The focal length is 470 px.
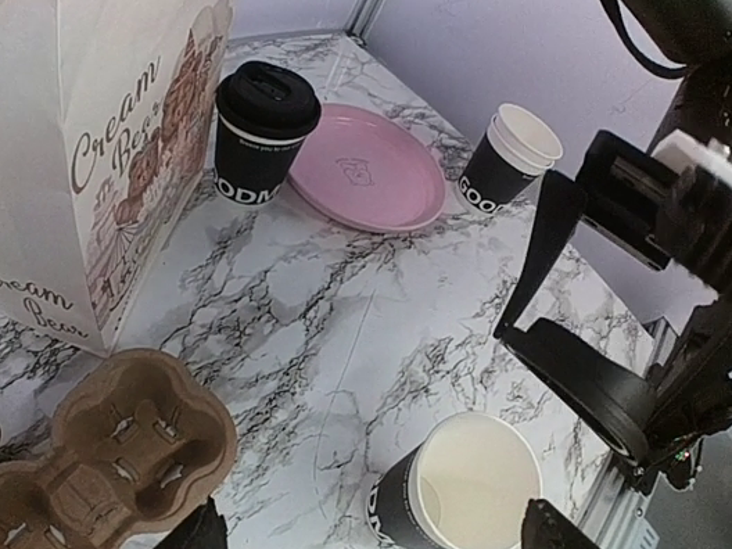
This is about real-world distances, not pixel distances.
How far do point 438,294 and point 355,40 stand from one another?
53.9 centimetres

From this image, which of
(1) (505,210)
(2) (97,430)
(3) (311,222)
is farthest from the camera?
(1) (505,210)

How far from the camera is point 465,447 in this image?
0.27 metres

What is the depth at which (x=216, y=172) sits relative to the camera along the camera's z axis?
400 millimetres

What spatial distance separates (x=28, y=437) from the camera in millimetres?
247

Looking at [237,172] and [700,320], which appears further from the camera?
[237,172]

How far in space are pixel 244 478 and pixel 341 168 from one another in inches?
13.39

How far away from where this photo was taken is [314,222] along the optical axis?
45.5 centimetres

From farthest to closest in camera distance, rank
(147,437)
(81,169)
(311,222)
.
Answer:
(311,222) > (147,437) > (81,169)

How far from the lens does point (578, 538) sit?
7.0cm

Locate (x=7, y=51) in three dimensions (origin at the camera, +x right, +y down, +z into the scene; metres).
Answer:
(-0.127, -0.080, 0.120)

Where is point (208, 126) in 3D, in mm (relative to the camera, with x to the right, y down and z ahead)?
(-135, -127, 374)

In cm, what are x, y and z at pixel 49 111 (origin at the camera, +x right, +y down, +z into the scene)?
(-11.7, -6.1, 13.9)

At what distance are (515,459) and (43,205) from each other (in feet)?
0.97

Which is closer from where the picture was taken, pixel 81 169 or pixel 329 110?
pixel 81 169

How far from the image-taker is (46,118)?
0.464 feet

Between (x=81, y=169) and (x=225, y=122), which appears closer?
(x=81, y=169)

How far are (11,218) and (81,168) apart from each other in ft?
0.22

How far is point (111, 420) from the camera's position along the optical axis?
267 mm

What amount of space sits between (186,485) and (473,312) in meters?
0.33

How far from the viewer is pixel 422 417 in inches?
14.87

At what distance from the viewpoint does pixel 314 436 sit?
0.33m

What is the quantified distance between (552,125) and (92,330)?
0.65 meters
